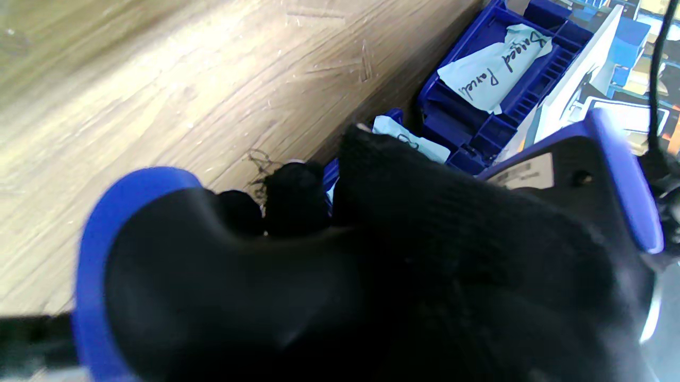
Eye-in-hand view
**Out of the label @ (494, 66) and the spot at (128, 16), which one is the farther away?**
The label @ (494, 66)

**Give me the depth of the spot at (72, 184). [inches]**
~5.8 inches

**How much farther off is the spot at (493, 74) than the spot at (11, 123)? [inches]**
~10.6 inches

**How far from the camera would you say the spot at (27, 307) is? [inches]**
~6.8 inches

